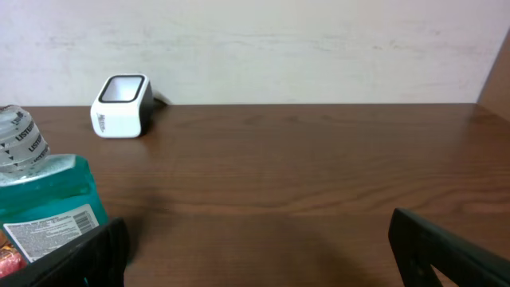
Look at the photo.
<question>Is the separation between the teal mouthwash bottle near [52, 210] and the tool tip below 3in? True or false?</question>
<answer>false</answer>
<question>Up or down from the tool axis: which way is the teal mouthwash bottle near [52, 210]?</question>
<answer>down</answer>
